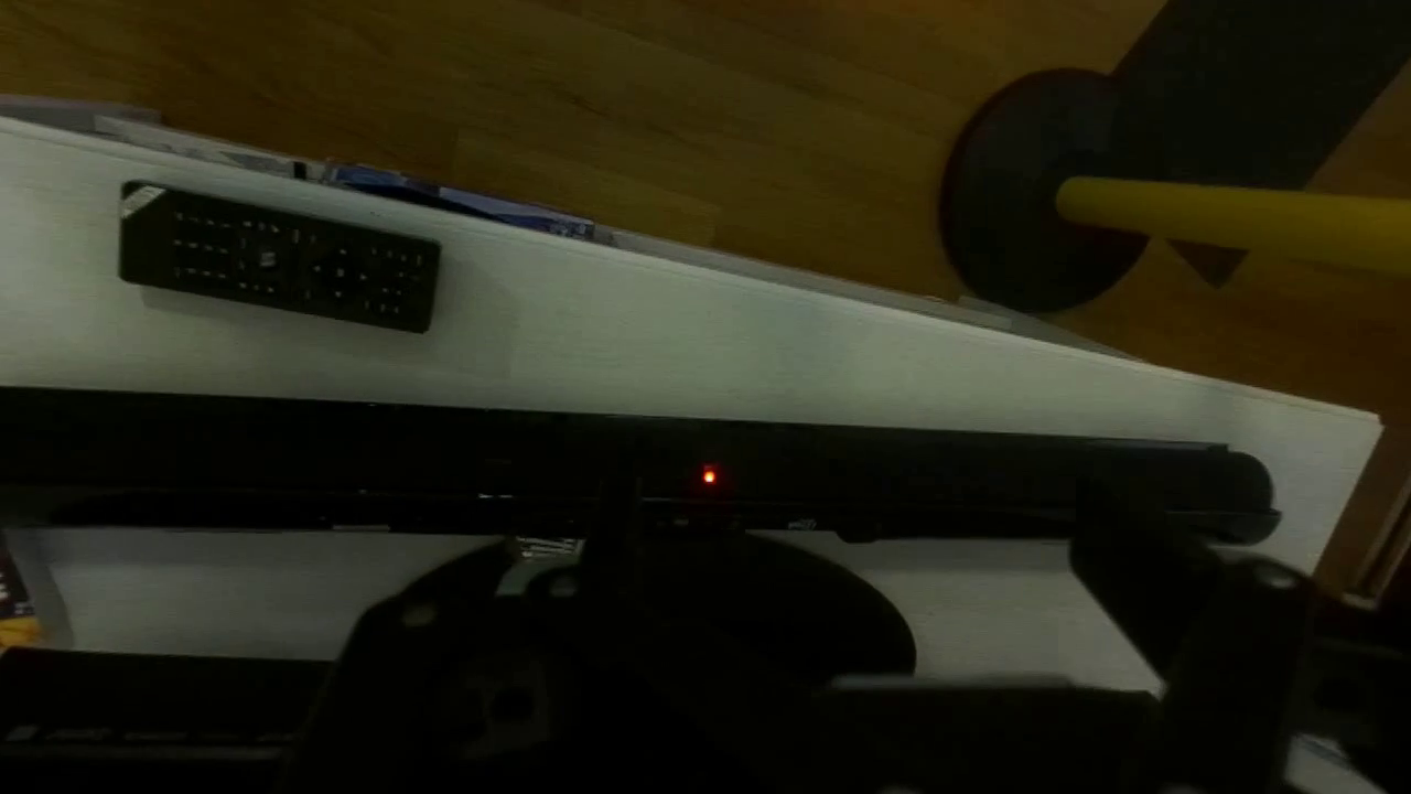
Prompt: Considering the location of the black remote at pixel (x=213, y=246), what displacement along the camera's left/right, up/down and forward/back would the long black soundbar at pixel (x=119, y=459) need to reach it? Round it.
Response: Right: 1in, up: 5in, forward: 1in

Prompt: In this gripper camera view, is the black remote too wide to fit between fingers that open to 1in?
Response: Yes

